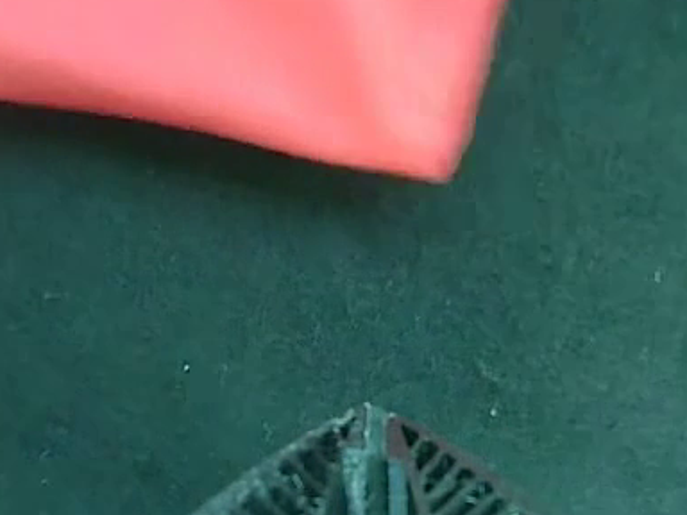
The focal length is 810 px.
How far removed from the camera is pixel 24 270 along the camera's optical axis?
214mm

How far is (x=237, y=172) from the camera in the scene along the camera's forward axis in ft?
0.69

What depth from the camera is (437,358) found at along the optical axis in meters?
0.21

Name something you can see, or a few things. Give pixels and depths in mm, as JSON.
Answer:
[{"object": "red shirt", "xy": [204, 15], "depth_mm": 202}]

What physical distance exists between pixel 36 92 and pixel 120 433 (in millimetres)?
88

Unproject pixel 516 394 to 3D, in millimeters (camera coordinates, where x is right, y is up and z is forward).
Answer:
(46, -36, 212)

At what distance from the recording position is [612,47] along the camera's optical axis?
0.20 m

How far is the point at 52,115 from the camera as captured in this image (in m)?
0.21

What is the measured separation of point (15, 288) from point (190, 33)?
0.08 metres

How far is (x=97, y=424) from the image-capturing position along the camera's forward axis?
8.52 inches

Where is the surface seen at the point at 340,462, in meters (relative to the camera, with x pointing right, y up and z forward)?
(0.000, -0.029, 0.113)

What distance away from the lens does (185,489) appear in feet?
0.71

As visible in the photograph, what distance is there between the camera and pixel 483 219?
208 millimetres

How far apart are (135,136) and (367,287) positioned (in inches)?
2.73
